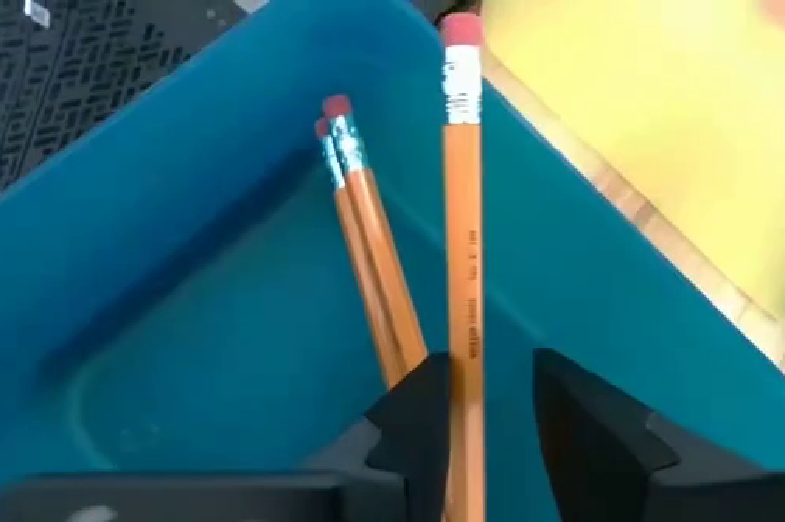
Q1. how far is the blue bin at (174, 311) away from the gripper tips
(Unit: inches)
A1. 4 inches from the fingertips.

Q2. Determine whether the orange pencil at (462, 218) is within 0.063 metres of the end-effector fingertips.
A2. Yes

